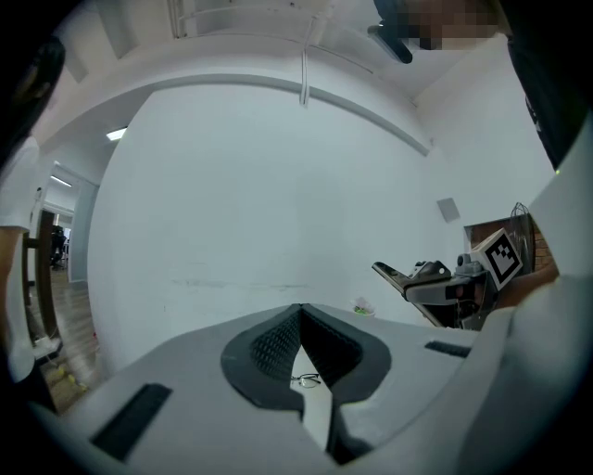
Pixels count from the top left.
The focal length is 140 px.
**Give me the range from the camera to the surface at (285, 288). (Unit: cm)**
49.4 cm

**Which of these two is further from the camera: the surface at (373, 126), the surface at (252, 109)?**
The surface at (373, 126)

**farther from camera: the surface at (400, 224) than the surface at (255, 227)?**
Yes

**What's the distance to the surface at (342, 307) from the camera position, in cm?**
54.2 cm

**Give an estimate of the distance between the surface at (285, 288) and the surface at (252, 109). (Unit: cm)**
85.7 cm

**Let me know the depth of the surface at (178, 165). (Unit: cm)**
43.4 cm

